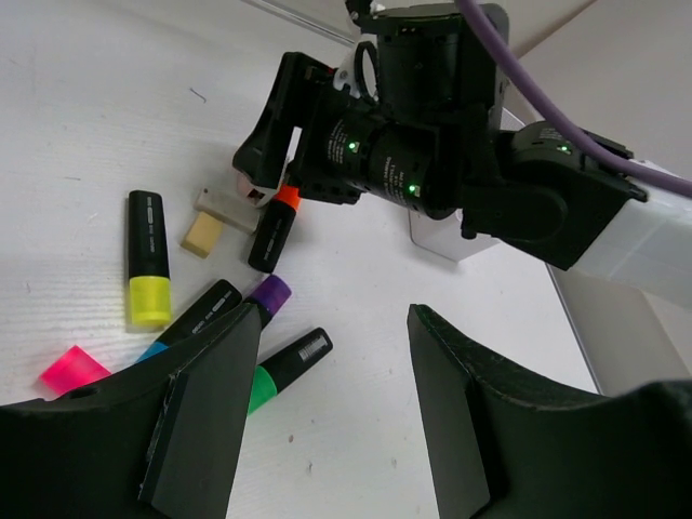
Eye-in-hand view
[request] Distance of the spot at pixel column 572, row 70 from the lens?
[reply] 75.4 centimeters
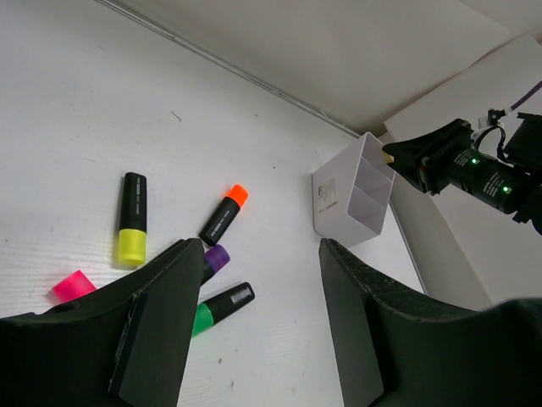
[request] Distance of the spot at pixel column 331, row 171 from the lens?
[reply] 60.0 centimeters
